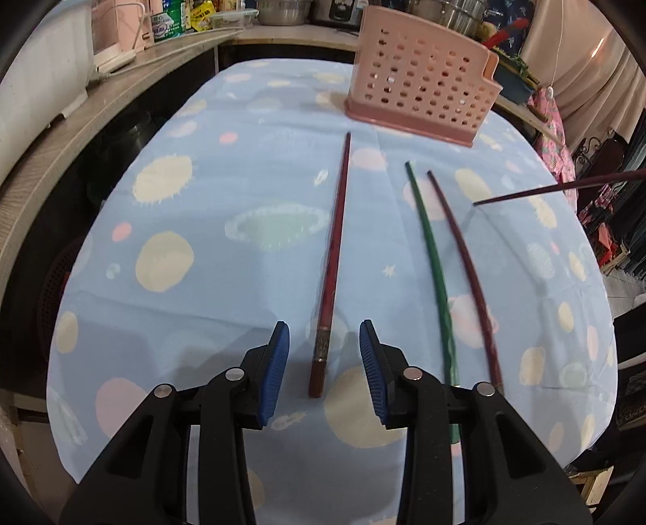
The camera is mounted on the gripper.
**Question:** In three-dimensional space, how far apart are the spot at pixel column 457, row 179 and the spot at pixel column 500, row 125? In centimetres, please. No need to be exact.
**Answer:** 36 centimetres

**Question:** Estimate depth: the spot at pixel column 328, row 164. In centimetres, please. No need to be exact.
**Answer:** 21 centimetres

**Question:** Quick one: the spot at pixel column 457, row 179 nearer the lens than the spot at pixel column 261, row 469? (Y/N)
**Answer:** N

